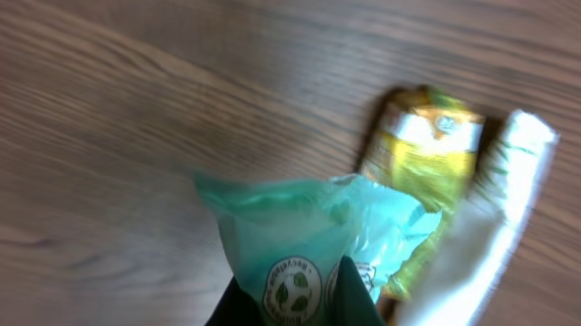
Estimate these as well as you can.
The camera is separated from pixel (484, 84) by 24 cm.
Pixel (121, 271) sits 25 cm from the camera.
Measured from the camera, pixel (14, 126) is 22 cm away.
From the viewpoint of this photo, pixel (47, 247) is 24 cm away.
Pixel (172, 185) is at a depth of 24 cm.
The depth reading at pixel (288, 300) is 7 cm.
